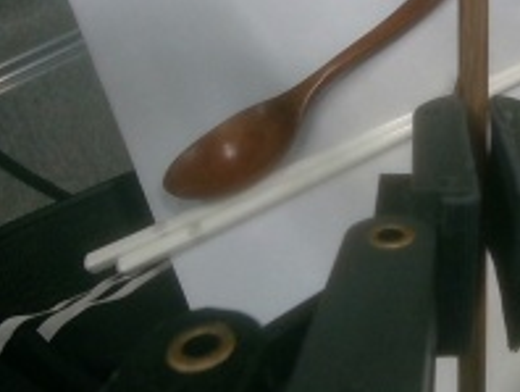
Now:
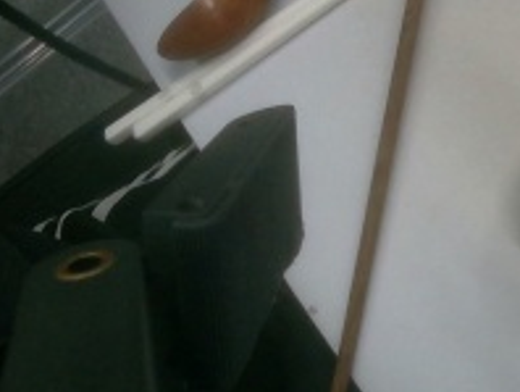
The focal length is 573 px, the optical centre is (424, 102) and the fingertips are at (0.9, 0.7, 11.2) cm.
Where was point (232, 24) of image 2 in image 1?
[244, 167]
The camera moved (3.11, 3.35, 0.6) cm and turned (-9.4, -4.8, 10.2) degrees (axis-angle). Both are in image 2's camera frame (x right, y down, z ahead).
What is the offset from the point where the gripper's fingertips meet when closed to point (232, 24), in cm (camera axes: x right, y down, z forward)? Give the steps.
In image 1: (244, 167)
Lens distortion: small
Without the rotation = (244, 167) rotated by (9.4, 4.8, -10.2) degrees = (302, 98)
Parallax in y = 98 - 24 = 74 px
Pixels from centre = 98 - 102 = -4 px
Depth = (focal length * move down - pixels from centre * move ahead) / parallax = (573 * 3.35 - (-4) * 0.6) / 74 = (1919.55 - (-2.4)) / 74 = 1921.95 / 74 = 26.0 cm
Right of the camera = (x - centre x) * depth / focal length = (232 - 424) * 26.0 / 573 = -8.7 cm
Down from the camera = (y - centre y) * depth / focal length = (24 - 102) * 26.0 / 573 = -3.5 cm
From the fingertips = (right, down, depth) - fingertips = (-8.7, -3.5, 26.0) - (0.9, 0.7, 11.2) = (-9.6, -4.2, 14.8) cm
Between the fingers? no
